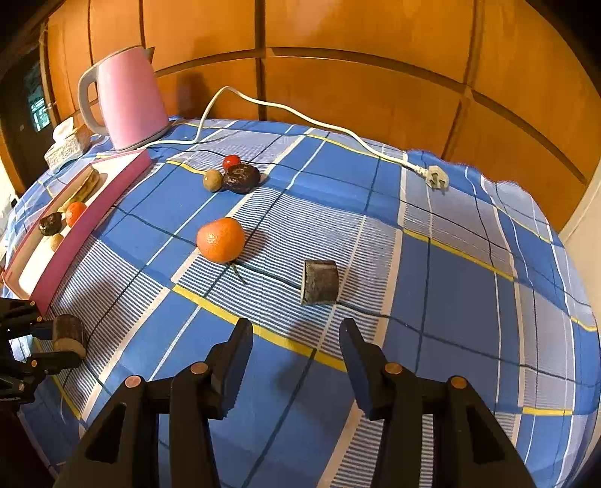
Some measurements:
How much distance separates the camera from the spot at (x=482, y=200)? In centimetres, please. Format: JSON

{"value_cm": 27.6}

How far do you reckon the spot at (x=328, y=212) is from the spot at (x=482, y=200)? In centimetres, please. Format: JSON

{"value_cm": 27.9}

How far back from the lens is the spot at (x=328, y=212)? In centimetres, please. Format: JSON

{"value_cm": 23.7}

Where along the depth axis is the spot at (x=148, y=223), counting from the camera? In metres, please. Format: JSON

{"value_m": 0.224}

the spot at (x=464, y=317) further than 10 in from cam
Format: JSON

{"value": false}

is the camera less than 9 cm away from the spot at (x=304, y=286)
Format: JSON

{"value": false}

